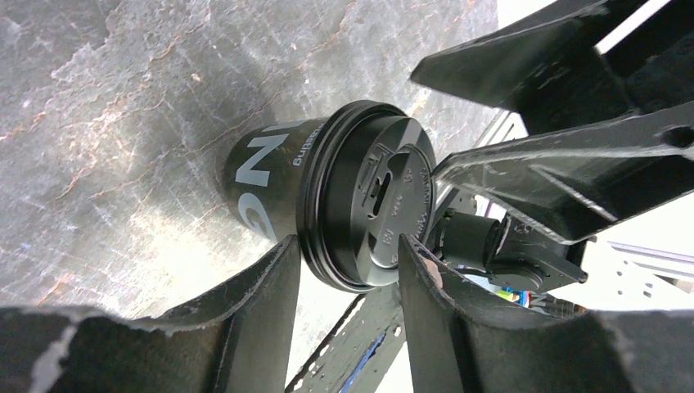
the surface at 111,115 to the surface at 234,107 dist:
0.063 metres
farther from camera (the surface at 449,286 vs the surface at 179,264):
the surface at 179,264
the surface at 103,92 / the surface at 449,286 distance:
0.165 metres
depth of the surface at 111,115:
0.159 metres
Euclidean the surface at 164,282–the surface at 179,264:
0.011 metres
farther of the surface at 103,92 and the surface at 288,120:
the surface at 288,120
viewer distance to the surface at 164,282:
0.189 metres
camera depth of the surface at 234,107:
0.205 metres
